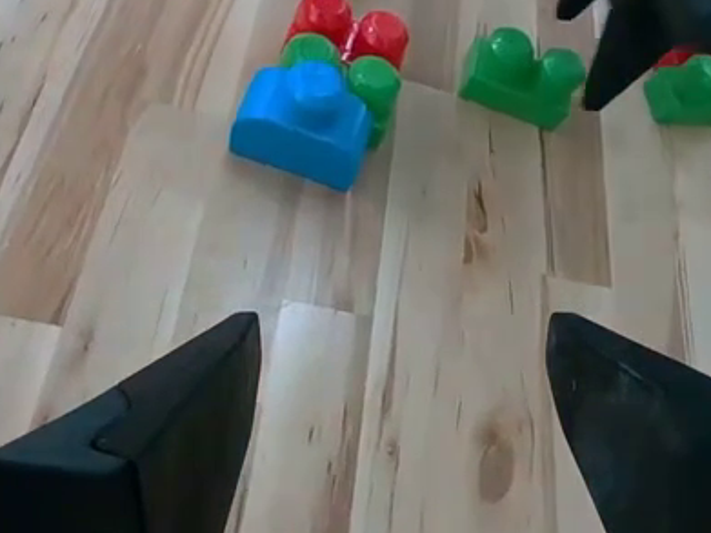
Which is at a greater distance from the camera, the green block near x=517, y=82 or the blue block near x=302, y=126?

The green block

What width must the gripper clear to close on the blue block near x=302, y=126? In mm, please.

About 60 mm

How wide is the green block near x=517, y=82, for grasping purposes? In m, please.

About 0.040 m

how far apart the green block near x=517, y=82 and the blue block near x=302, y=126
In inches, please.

About 5.4 in

